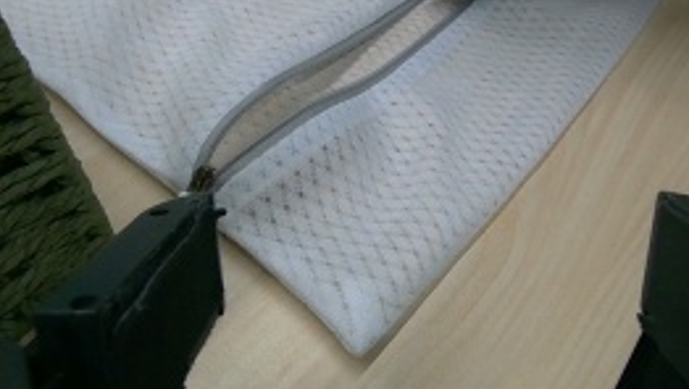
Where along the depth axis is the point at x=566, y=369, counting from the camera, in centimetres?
Approx. 18.1 cm.
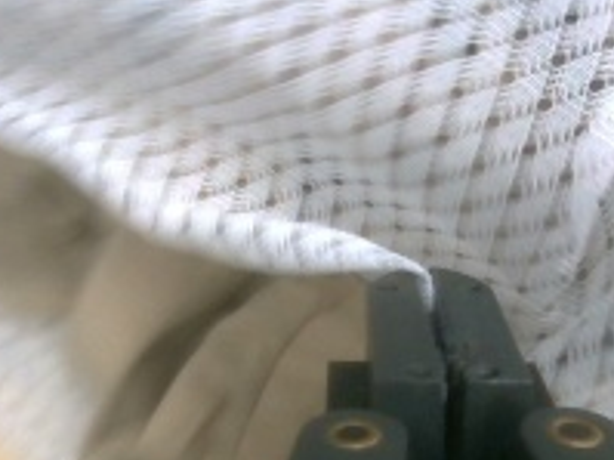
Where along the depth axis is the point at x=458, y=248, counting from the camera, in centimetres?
Approx. 15.3 cm.
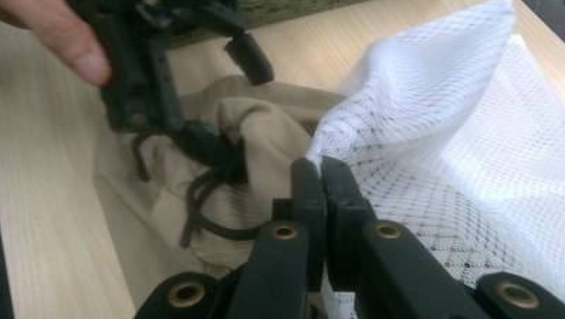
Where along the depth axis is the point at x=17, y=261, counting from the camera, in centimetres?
Approx. 20.3 cm.
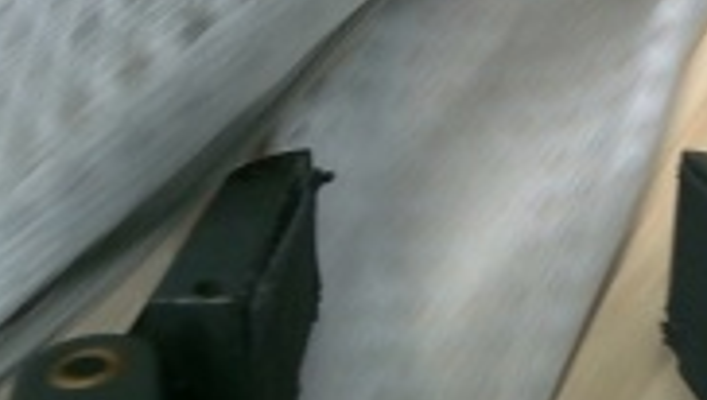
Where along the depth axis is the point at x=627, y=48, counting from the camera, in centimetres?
Approx. 10.4 cm.
